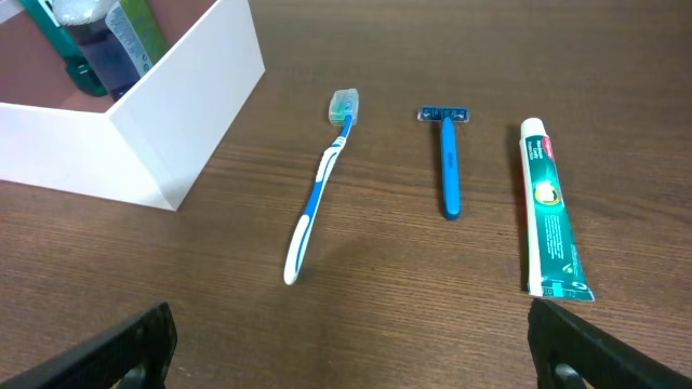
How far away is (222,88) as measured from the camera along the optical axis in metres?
0.299

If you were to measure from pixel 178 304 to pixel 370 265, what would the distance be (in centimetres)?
12.4

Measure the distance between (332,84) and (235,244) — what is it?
194mm

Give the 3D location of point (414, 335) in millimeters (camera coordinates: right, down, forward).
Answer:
(41, 82, 202)

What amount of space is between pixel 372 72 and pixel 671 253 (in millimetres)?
282

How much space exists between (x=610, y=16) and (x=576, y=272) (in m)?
0.373

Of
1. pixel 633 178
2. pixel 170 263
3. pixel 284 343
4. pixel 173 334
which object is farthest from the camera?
pixel 633 178

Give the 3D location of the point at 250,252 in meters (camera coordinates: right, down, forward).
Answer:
(-0.064, 0.041, 0.241)

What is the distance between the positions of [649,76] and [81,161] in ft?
1.623

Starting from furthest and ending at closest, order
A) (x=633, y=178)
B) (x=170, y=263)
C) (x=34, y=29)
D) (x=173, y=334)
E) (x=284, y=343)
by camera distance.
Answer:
(x=34, y=29), (x=633, y=178), (x=170, y=263), (x=284, y=343), (x=173, y=334)

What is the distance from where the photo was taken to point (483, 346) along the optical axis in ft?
0.642

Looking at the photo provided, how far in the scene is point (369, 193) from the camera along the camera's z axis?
26.7cm

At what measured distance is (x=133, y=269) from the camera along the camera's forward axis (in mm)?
238

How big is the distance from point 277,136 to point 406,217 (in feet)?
0.451

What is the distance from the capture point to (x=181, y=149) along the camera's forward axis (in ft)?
0.849

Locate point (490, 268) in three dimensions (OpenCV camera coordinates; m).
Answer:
(0.094, 0.048, 0.224)

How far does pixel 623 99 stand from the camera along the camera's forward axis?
31.8 centimetres

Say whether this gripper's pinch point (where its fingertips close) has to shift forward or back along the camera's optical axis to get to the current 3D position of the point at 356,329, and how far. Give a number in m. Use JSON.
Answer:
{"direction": "forward", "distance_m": 0.111}

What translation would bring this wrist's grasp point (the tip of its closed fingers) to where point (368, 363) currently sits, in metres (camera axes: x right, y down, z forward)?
(0.014, 0.060, 0.099)

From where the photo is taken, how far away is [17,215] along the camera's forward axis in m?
0.273

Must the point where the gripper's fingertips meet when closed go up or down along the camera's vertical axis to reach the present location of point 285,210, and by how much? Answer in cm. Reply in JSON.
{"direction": "up", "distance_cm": 2.2}

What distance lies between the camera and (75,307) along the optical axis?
22.3 cm

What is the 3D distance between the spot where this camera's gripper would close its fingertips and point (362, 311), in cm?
12.3

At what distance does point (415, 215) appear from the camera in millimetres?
253

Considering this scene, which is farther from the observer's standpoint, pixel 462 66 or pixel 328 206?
pixel 462 66

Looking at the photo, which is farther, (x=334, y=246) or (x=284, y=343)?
(x=334, y=246)

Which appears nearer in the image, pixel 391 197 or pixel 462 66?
pixel 391 197
